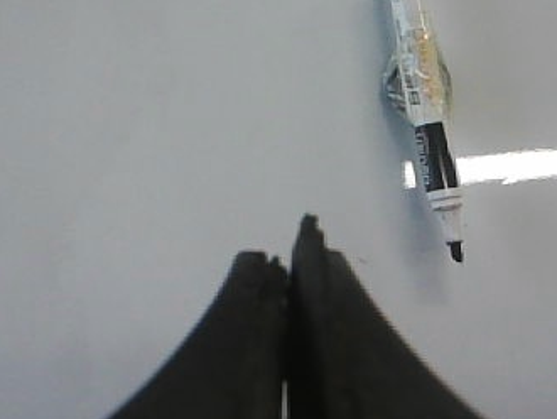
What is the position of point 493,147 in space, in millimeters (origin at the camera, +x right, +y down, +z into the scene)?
(95, -27, 361)

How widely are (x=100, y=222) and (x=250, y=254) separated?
26.2 centimetres

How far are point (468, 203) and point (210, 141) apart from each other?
0.385ft

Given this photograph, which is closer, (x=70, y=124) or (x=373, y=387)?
(x=373, y=387)

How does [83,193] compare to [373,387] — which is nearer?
[373,387]

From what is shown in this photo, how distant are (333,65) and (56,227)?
0.470 feet

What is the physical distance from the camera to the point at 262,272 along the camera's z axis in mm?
118

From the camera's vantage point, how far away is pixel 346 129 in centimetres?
36.7

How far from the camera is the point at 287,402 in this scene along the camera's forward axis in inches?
4.38

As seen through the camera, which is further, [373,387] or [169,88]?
[169,88]

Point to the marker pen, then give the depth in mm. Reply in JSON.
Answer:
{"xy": [422, 102], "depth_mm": 343}

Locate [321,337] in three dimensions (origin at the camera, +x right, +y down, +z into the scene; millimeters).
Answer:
(5, 15, 97)

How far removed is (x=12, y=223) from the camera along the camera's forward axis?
376mm

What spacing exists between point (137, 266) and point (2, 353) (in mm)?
69

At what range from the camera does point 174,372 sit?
0.292 ft

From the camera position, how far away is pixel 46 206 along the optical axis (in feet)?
1.230

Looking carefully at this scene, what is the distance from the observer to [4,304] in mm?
374

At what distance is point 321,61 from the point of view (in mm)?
370
